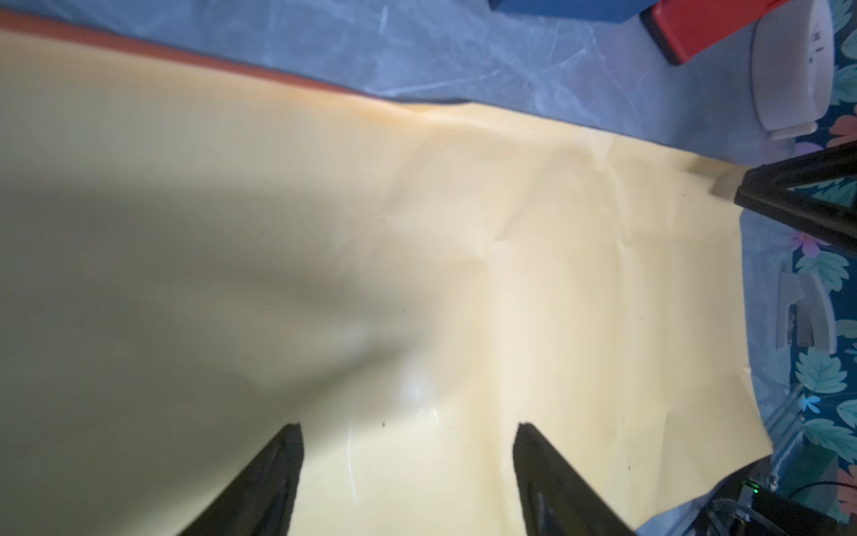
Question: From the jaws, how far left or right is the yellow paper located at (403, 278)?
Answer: Left 0.3cm.

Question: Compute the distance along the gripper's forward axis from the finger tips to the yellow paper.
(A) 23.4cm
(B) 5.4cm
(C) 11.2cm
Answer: (B) 5.4cm

